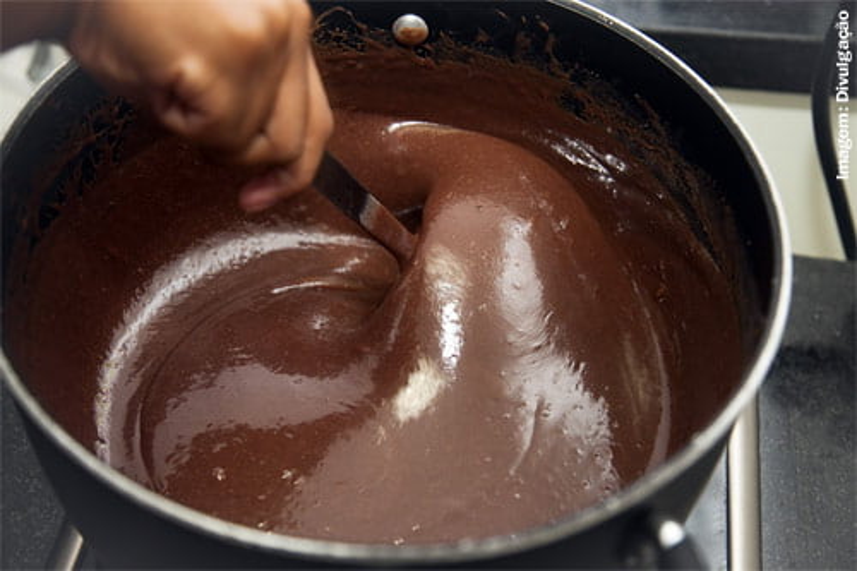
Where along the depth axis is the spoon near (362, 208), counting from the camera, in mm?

Its depth is about 502 mm.

